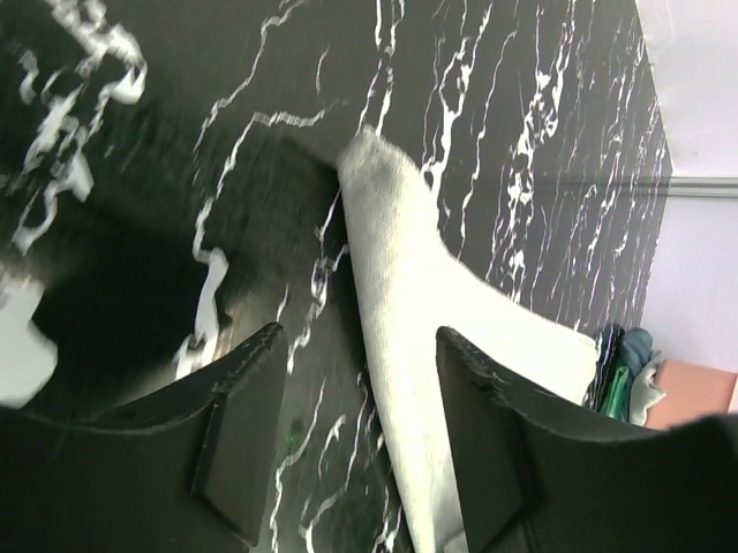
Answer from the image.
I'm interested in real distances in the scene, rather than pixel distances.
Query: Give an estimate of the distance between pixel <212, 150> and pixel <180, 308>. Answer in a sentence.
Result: Taking depth into account, pixel <212, 150> and pixel <180, 308> are 5 centimeters apart.
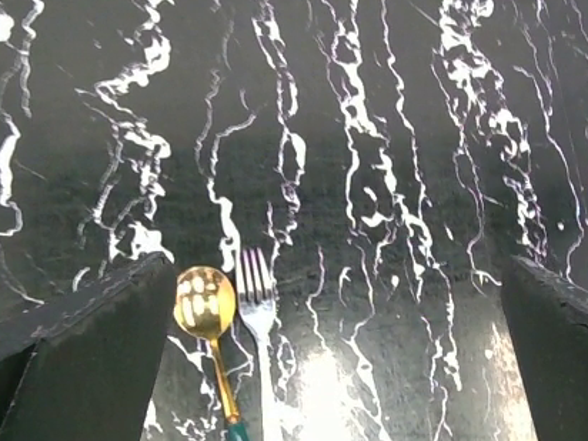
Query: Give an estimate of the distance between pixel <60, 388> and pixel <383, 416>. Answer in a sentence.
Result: Taking depth into account, pixel <60, 388> and pixel <383, 416> are 33 centimeters apart.
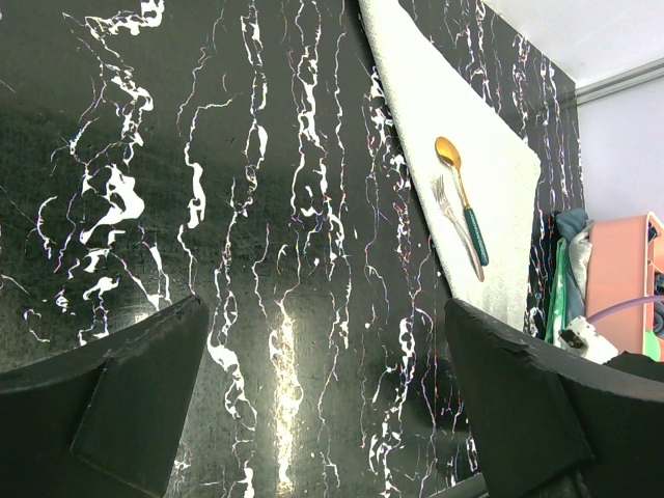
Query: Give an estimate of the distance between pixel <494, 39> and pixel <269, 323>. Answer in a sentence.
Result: Taking depth into account, pixel <494, 39> and pixel <269, 323> are 60 centimeters apart.
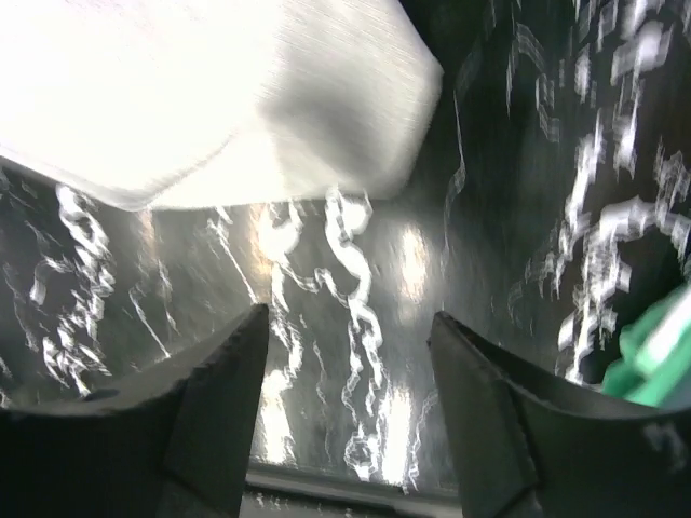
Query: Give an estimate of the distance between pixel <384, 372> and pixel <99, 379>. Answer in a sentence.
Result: Taking depth into account, pixel <384, 372> and pixel <99, 379> are 22 centimeters apart.
